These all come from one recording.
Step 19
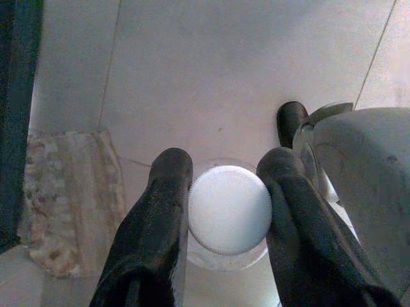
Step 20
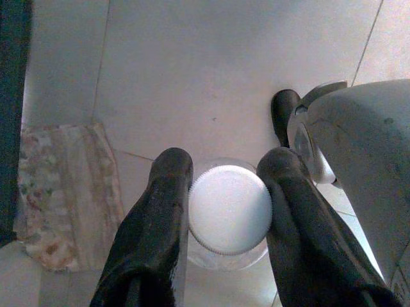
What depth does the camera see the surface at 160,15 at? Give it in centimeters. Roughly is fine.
58 cm.

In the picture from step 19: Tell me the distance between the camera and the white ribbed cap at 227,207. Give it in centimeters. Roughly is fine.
8 cm.

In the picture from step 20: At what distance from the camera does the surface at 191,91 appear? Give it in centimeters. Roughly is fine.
61 cm.

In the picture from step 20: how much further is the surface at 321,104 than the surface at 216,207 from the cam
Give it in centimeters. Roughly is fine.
15 cm.

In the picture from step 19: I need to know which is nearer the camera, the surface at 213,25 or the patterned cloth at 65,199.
The surface at 213,25.

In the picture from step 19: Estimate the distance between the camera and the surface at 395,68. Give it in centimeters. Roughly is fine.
55 cm.

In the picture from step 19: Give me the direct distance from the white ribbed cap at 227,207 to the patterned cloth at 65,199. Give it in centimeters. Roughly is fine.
75 cm.

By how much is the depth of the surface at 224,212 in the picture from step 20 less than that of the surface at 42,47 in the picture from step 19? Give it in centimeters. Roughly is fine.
56 cm.

